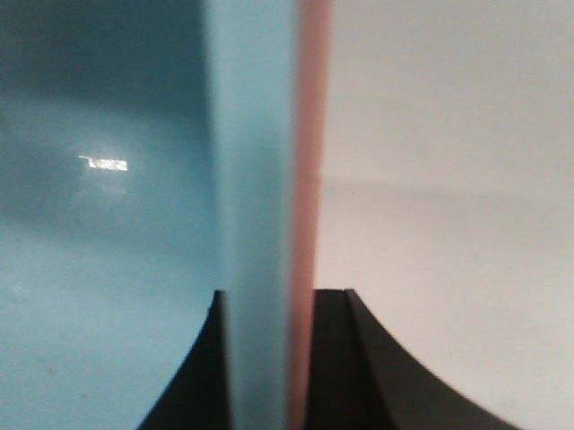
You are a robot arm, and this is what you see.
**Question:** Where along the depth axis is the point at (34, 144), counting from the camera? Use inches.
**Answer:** 7.8 inches

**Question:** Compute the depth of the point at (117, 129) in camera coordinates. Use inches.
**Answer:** 7.8 inches

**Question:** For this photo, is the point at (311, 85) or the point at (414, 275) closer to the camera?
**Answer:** The point at (311, 85)

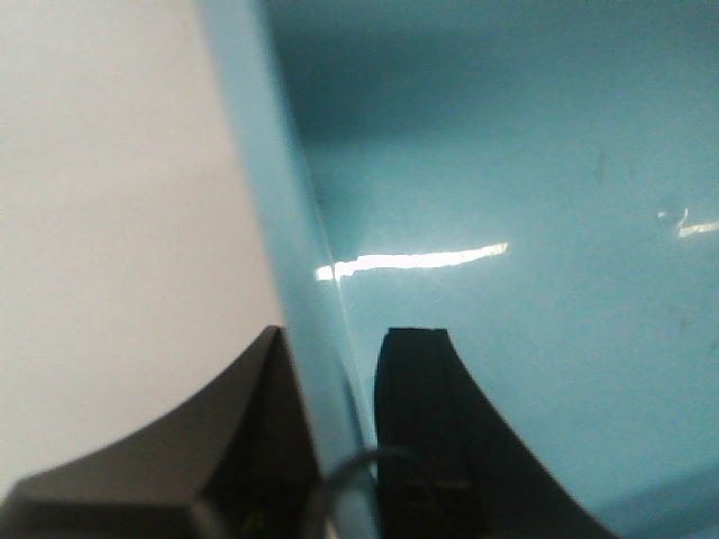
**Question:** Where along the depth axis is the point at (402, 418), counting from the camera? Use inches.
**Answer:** 3.2 inches

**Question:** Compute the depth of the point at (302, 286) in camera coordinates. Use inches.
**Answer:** 7.6 inches

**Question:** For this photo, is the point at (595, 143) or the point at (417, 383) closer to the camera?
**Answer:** The point at (417, 383)

